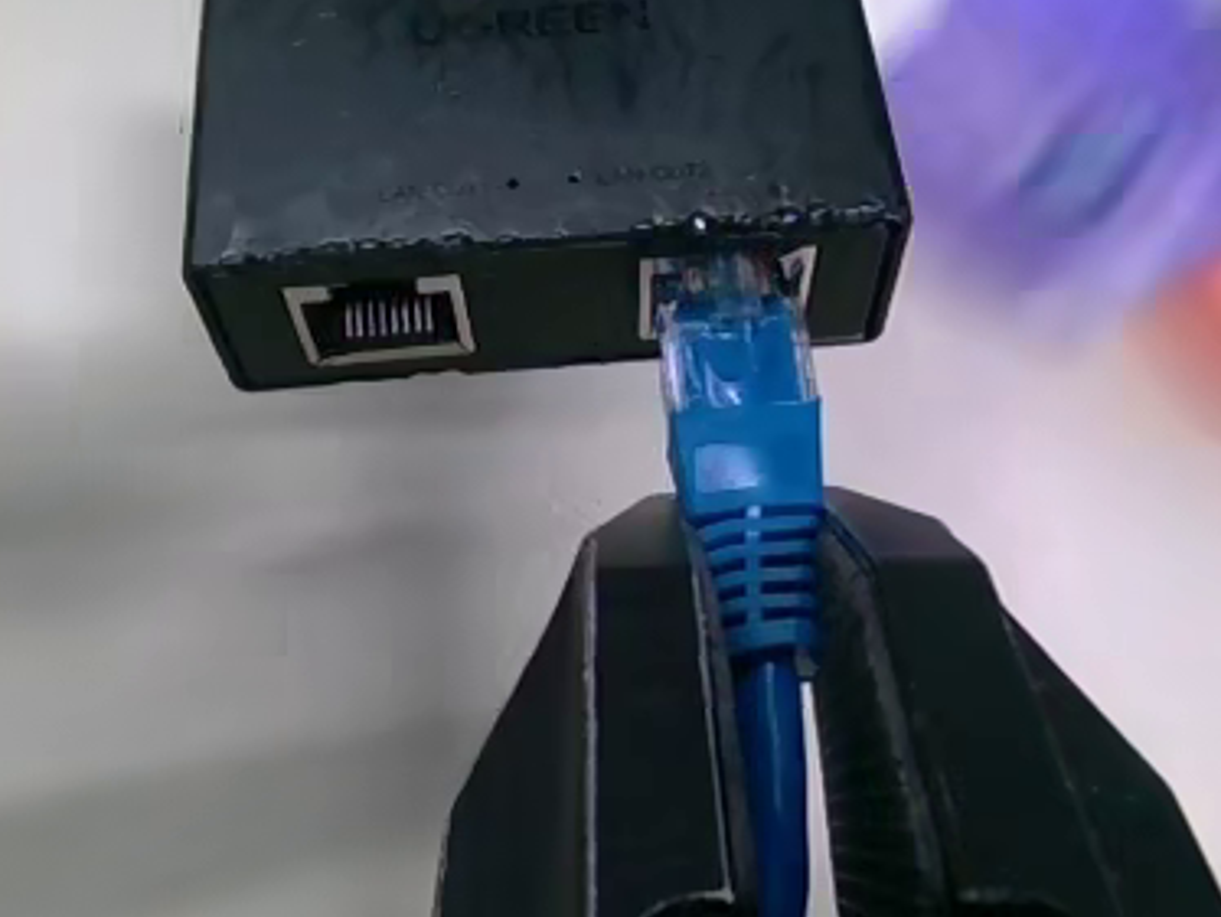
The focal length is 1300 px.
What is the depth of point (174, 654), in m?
0.143
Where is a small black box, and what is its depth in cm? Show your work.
Pixel: (510, 76)
Edge pixels: (196, 131), (876, 80)
Apparent size = sqrt((876 - 196)^2 + (131 - 80)^2) = 682 px
Physical size ≈ 5.8 cm
Distance = focal length * physical size / apparent size = 1300 * 5.8 / 682 = 11.1 cm
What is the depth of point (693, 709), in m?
0.071
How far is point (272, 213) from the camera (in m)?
0.104
